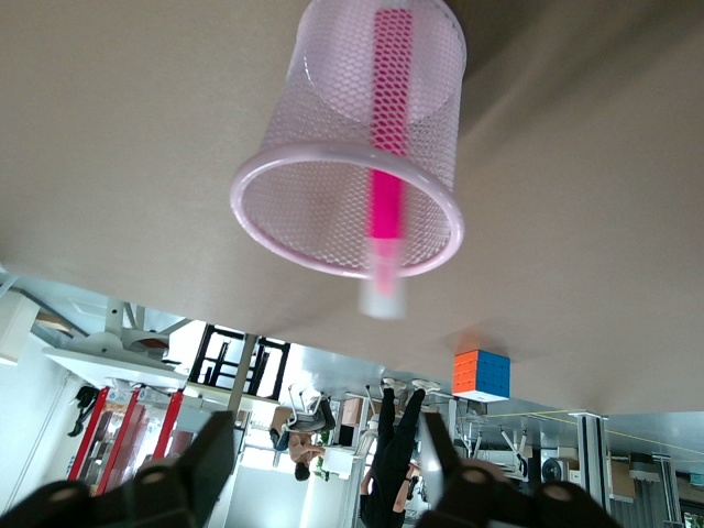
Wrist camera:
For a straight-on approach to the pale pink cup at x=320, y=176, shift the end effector 6 mm to the left and 103 mm up.
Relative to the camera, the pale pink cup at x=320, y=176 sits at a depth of 205 mm.
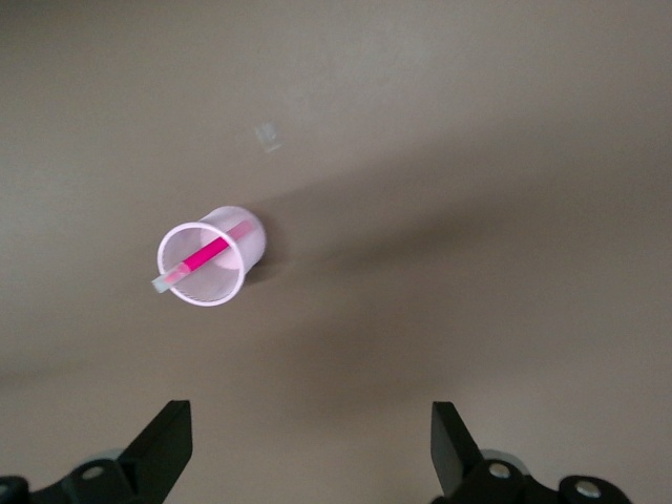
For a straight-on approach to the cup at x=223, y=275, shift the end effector 130 mm to the left and 11 mm up.
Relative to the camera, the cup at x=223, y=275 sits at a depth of 491 mm.
